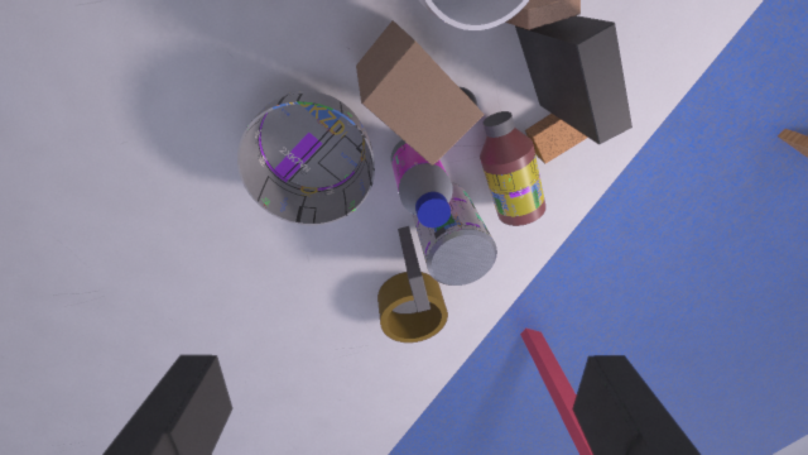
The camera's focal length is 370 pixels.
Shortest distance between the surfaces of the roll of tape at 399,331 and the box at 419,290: 2 cm
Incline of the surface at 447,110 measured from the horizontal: 0 deg
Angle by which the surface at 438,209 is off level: 0 deg
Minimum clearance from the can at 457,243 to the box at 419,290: 1 cm
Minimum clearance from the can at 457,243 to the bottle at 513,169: 2 cm
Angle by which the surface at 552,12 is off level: 0 deg
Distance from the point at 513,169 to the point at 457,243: 10 cm
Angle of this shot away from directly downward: 35 deg
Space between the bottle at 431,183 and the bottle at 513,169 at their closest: 5 cm
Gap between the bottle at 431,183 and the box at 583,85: 12 cm
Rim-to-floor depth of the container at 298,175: 7 cm
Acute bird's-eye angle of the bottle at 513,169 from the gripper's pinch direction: 67 deg
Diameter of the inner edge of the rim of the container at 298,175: 12 cm
